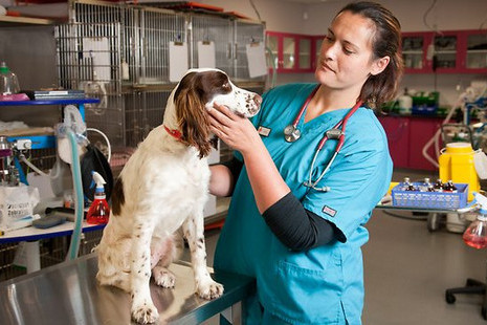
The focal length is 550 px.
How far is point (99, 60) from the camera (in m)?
3.521
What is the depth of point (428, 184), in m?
2.527
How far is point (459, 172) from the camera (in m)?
2.771
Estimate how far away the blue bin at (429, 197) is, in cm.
240.6
